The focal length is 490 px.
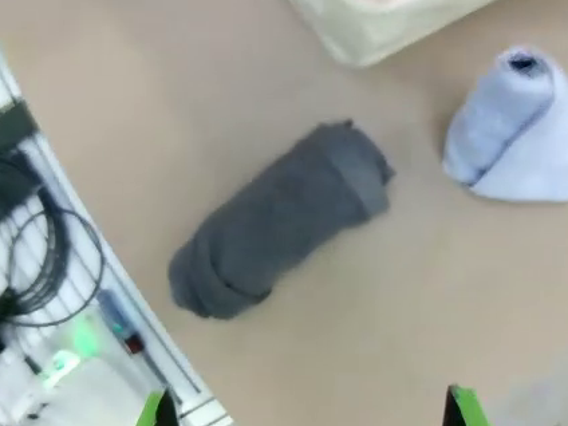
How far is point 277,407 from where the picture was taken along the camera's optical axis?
458 mm

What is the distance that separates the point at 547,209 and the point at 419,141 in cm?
15.1

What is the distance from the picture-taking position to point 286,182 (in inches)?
14.79

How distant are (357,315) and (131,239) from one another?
228mm

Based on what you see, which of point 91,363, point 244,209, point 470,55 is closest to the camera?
point 244,209

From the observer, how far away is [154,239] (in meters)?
0.45

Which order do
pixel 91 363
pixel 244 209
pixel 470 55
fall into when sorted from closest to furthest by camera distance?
pixel 244 209, pixel 470 55, pixel 91 363

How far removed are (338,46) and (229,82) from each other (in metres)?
0.11

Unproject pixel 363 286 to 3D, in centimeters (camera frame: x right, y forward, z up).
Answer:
(7.5, 44.9, -6.9)

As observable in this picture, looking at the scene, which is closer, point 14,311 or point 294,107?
point 294,107

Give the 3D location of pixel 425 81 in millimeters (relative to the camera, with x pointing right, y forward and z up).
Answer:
(132, 438, 128)

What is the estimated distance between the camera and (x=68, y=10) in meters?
0.45

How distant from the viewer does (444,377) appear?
0.45 m

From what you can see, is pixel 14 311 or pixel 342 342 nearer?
pixel 342 342

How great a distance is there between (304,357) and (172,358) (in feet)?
0.76

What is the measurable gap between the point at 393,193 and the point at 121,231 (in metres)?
0.26

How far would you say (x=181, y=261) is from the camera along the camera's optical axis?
1.283 feet

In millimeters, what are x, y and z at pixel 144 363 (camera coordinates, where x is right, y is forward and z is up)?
(-186, 598, -194)

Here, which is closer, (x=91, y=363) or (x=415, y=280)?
(x=415, y=280)

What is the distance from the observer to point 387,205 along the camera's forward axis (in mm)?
394

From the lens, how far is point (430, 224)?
0.44 metres

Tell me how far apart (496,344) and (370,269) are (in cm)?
15.7

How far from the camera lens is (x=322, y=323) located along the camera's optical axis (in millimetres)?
452
